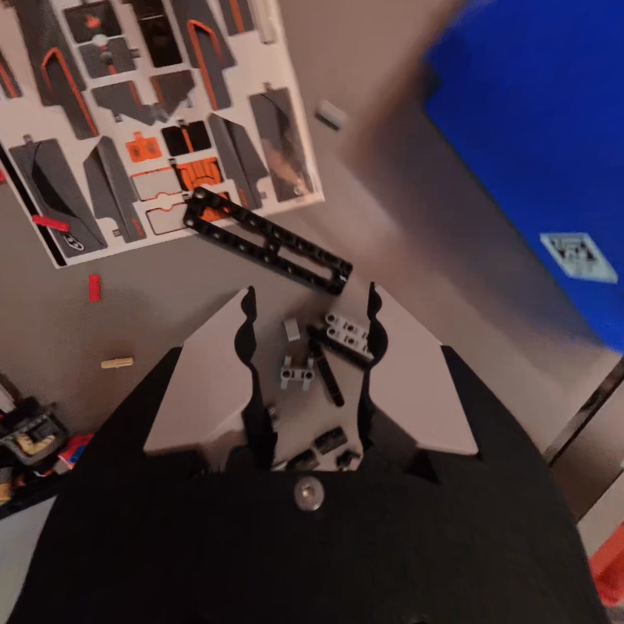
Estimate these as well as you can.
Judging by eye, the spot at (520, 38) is 9.6 centimeters from the camera.
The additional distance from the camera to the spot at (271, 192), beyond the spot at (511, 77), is 5.1 centimeters.
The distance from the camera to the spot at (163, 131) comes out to 14.3 centimeters.
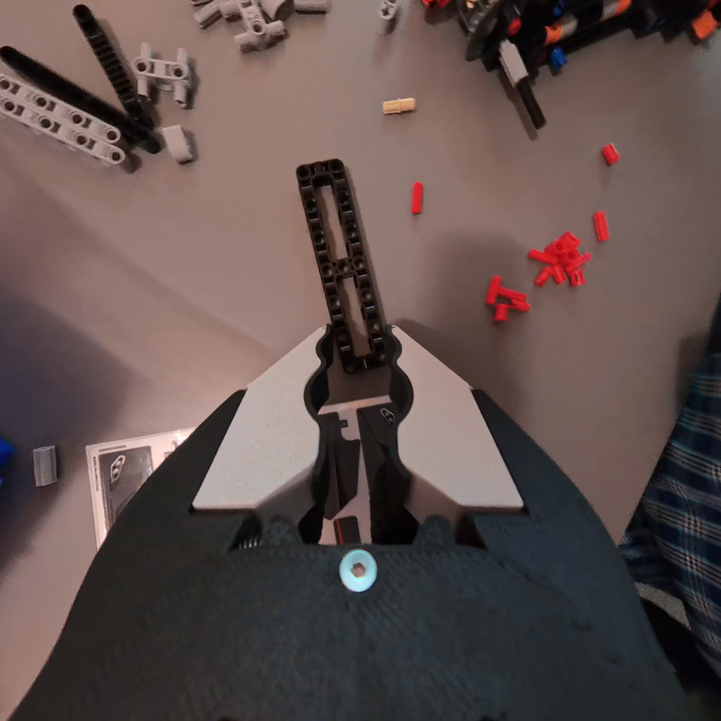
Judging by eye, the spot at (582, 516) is 6.0 centimeters from the camera.
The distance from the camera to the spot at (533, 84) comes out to 16.5 centimeters.
